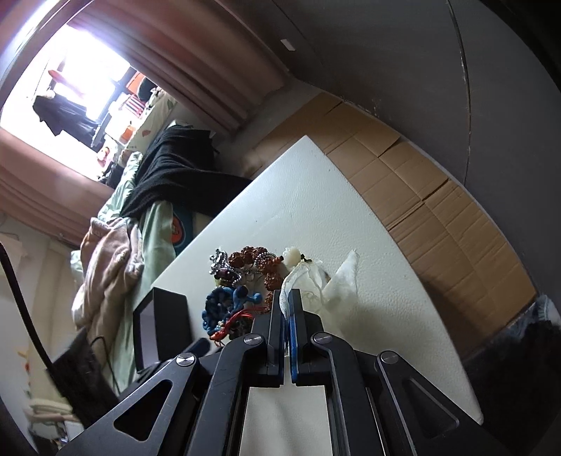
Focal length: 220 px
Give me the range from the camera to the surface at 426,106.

38.7 cm

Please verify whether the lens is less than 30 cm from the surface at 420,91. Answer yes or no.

No

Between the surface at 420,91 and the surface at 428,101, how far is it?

3.2 cm

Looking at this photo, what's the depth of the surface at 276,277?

20.2 cm

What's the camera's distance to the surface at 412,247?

52.2 cm

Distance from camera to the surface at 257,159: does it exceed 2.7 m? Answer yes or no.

No

